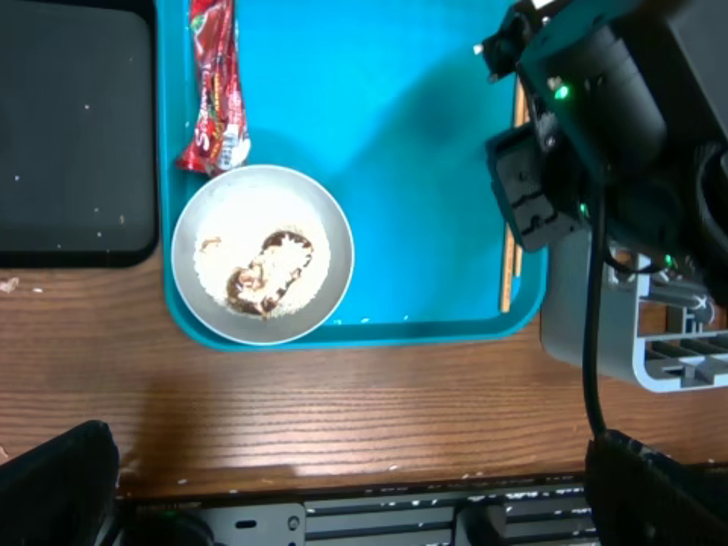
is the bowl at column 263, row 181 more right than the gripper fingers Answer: no
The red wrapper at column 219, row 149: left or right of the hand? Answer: left
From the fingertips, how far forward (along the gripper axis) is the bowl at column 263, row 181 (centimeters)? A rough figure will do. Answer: roughly 26 centimeters
